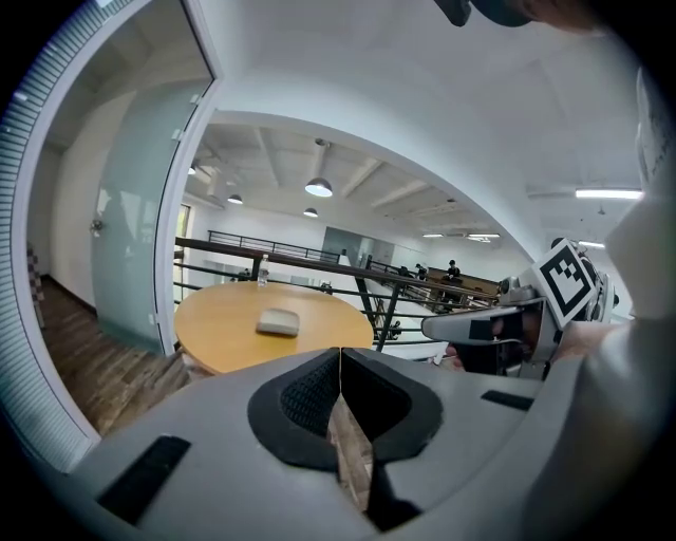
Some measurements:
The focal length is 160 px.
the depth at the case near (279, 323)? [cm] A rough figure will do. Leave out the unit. 56
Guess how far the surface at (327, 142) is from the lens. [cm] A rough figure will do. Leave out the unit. 241
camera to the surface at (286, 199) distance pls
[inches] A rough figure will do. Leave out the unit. 237
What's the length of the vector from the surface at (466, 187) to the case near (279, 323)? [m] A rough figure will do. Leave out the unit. 2.46
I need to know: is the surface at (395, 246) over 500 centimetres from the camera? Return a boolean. true
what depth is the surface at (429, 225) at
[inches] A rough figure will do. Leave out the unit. 263
